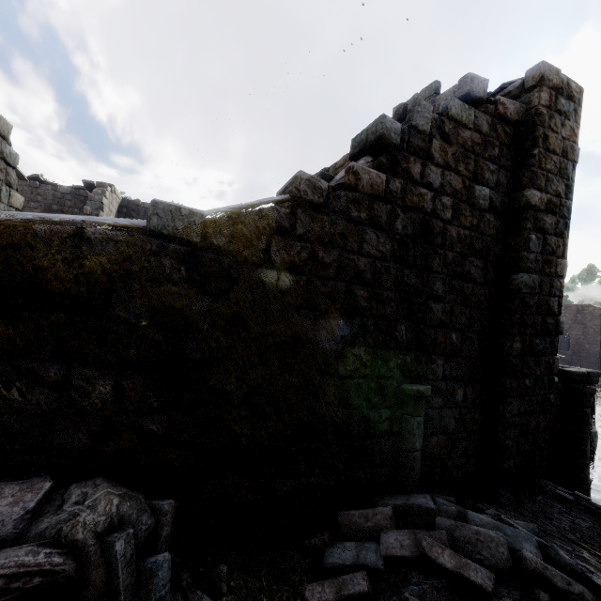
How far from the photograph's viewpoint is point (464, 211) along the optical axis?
4902mm

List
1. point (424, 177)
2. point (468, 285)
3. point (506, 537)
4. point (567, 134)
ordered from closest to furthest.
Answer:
1. point (506, 537)
2. point (424, 177)
3. point (468, 285)
4. point (567, 134)

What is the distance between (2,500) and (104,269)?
1946 mm

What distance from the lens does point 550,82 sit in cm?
518

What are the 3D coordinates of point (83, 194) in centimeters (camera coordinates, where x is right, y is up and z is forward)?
(-1372, 667, 1897)

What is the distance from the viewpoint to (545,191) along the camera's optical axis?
206 inches

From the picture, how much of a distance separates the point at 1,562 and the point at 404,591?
3.21m

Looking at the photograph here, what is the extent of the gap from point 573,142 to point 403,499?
684 centimetres

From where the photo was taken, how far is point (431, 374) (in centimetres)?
470

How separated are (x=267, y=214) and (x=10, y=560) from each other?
3458 mm

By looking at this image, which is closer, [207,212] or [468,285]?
[207,212]

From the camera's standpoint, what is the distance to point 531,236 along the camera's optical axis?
512cm

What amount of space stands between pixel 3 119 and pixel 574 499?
1248 centimetres

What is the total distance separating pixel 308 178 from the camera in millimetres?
3748

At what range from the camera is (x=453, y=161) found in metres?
4.79

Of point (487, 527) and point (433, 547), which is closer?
point (433, 547)

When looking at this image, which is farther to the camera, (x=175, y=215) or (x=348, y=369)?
(x=348, y=369)

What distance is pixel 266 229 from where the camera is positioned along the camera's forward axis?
140 inches

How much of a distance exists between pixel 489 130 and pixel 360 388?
4.84 meters

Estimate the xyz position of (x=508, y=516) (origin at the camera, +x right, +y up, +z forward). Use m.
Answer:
(3.03, -3.14, 4.38)

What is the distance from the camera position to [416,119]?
4441mm

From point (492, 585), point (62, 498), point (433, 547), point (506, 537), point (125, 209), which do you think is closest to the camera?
point (62, 498)

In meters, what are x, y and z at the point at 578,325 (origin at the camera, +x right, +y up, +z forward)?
(33.07, -2.96, 35.69)
